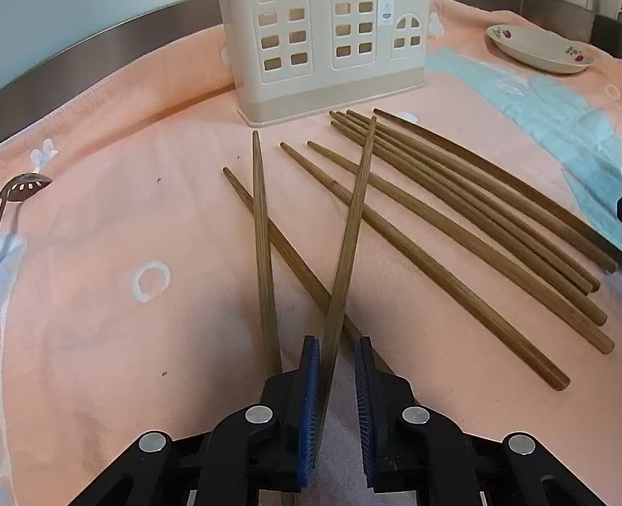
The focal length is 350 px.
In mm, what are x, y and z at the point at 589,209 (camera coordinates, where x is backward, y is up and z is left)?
(-186, 32, -196)

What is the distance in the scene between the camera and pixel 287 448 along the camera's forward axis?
66 millimetres

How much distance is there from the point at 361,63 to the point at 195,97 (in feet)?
0.57

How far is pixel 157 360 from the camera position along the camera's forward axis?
0.15 m

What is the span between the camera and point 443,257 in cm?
17.1

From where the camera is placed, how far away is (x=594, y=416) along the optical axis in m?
0.10

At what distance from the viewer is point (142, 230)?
0.675 ft

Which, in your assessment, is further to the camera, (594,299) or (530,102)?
(530,102)

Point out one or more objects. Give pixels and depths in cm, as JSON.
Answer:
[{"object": "chopstick", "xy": [348, 245], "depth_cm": 18.1}]

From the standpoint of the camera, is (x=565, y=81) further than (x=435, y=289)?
Yes

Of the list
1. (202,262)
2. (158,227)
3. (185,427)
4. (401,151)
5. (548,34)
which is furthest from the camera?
(548,34)

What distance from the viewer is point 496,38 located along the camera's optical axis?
1.303 feet

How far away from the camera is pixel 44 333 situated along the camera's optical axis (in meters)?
0.16

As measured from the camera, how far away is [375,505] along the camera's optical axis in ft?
0.33

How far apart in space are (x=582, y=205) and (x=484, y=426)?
0.587 ft

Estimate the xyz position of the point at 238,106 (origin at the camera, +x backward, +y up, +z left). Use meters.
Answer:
(-0.314, 0.143, 0.073)

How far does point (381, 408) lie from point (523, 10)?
79.7 cm

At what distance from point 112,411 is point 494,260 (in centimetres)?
20.3
